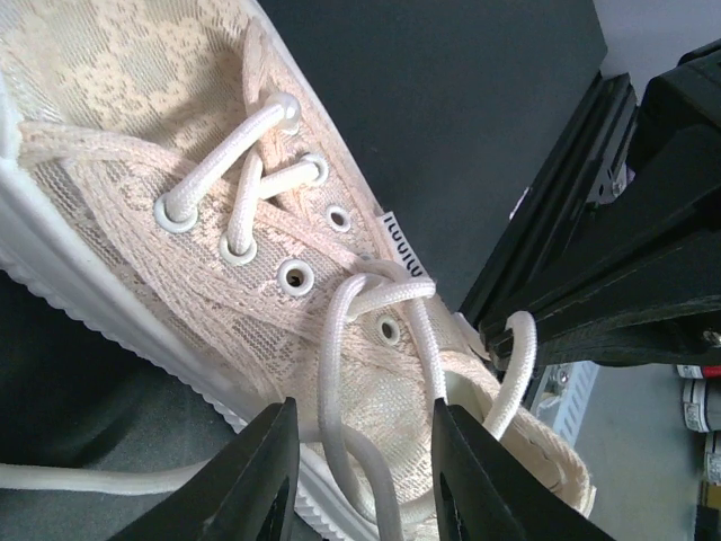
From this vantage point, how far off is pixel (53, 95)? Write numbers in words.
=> three inches
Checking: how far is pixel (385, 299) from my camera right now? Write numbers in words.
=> four inches
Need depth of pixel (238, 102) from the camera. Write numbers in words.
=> five inches
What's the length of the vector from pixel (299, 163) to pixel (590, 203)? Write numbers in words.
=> fourteen inches
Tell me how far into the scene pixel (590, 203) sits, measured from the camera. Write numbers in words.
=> fifteen inches
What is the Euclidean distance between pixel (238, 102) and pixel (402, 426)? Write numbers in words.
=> four inches
